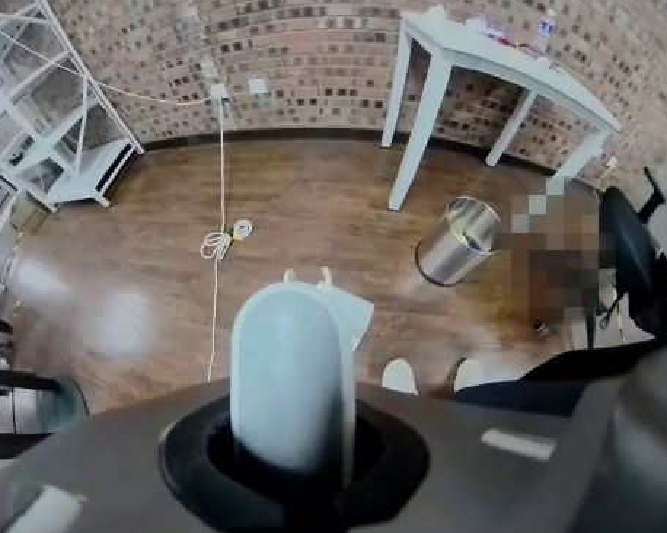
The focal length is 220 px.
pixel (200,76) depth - 854 mm
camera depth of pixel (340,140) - 1291 mm
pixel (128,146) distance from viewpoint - 1133 mm
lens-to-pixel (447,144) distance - 1266 mm
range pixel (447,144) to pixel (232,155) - 1375 mm
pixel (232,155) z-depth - 1226 mm
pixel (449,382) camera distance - 773 mm
